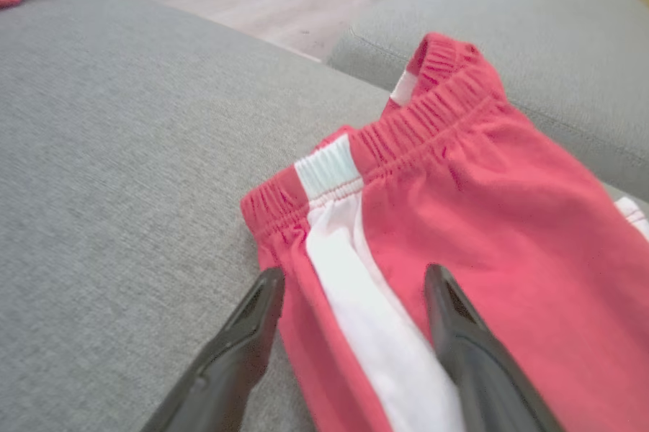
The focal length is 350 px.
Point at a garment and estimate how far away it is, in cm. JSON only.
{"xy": [443, 186], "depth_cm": 11.5}
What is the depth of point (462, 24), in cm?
44.9
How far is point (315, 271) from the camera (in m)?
0.103
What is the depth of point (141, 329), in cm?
11.1
